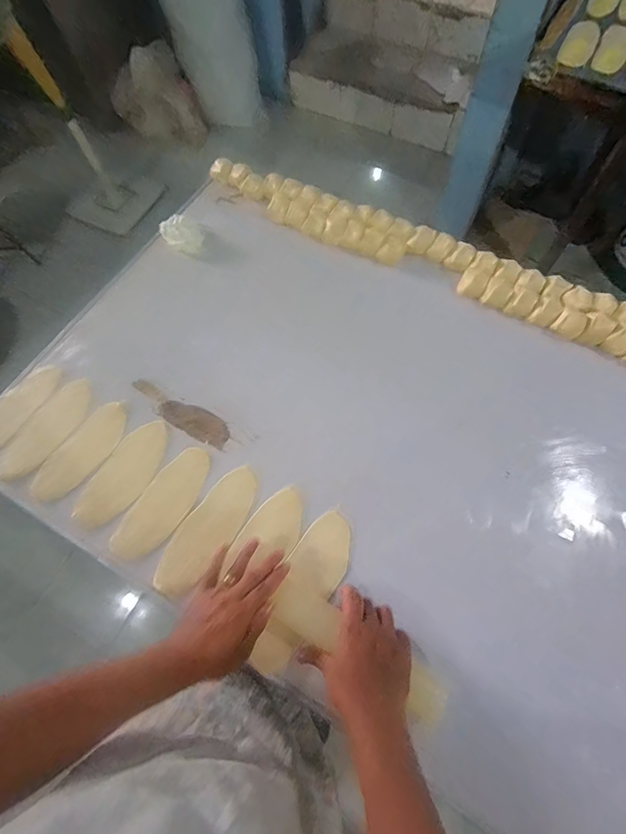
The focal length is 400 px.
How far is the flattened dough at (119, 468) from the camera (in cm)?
62.3
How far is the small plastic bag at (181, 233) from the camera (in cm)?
80.1
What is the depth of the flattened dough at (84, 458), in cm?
63.9
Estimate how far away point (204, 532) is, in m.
0.577
